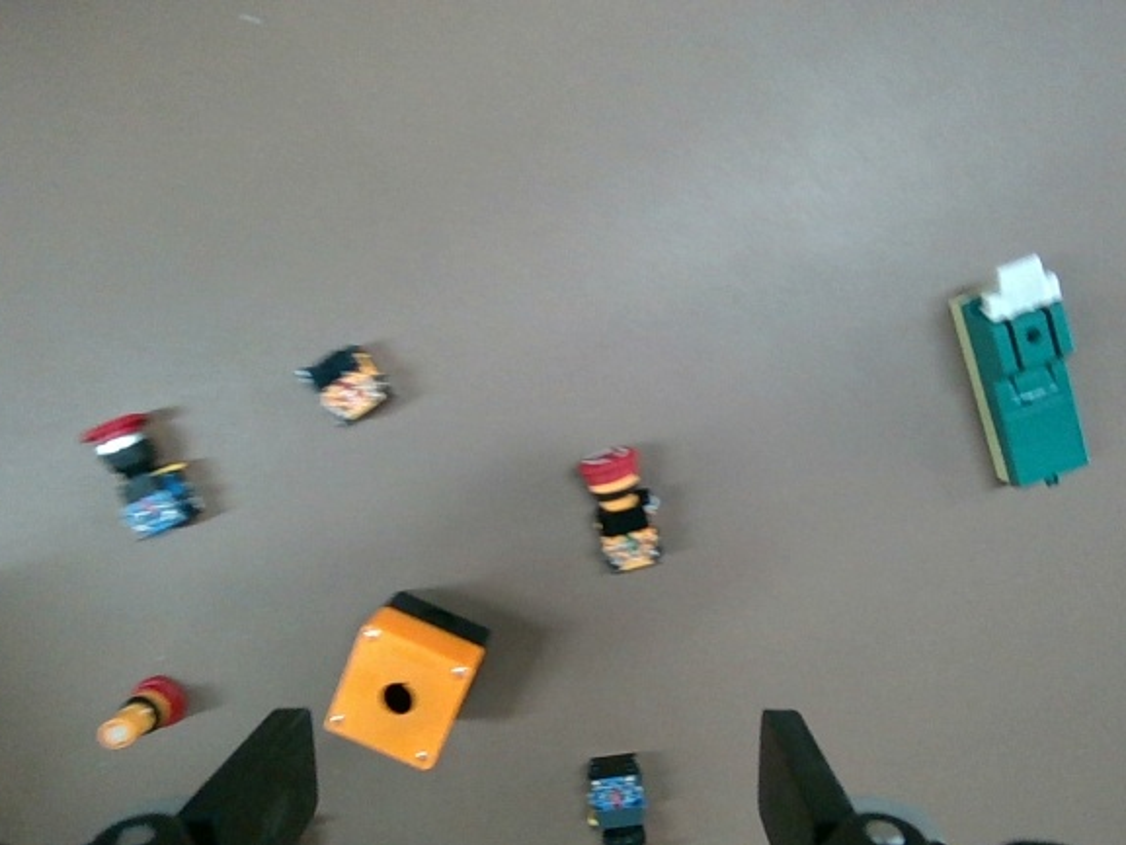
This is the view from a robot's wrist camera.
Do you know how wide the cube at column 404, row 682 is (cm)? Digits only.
7.5

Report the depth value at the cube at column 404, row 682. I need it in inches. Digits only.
18.2

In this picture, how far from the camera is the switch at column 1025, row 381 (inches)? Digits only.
17.4

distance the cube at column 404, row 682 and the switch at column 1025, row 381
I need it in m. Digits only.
0.412

